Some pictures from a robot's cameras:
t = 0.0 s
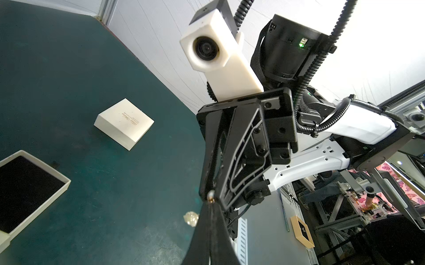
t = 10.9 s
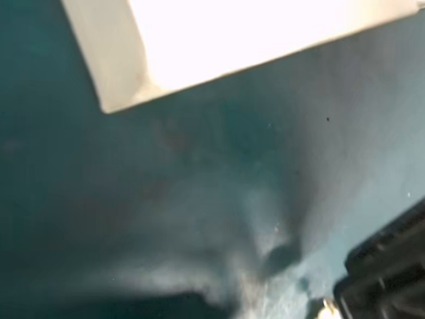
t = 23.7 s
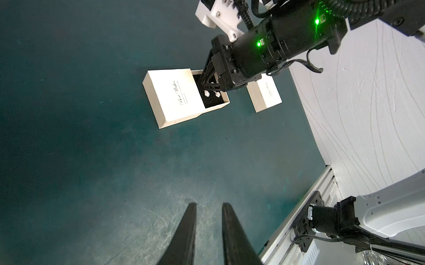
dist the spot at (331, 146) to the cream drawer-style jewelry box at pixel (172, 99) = 685 mm
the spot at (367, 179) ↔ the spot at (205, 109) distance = 691 mm
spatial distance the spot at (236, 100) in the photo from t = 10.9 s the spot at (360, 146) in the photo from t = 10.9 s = 54 mm
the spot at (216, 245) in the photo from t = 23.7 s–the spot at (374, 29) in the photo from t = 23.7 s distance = 731 mm
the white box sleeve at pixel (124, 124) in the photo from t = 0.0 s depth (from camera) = 338 mm
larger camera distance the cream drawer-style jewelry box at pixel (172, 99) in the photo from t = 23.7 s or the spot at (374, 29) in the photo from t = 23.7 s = the spot at (374, 29) in the photo from t = 23.7 s
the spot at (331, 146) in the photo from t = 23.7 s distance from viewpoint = 609 mm
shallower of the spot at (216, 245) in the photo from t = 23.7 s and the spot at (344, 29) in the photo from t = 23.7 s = the spot at (344, 29) in the photo from t = 23.7 s
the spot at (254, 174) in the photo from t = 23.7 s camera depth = 343 mm
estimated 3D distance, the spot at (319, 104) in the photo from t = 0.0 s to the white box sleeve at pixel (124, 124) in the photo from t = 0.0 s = 373 mm
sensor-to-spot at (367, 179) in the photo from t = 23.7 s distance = 552 mm
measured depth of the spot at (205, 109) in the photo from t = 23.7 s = 260 mm
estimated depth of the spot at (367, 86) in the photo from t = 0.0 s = 562 mm
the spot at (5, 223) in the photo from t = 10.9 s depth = 81 mm
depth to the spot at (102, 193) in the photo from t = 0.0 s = 264 mm
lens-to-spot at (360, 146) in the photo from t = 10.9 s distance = 126 mm
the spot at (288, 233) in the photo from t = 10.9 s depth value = 112 mm
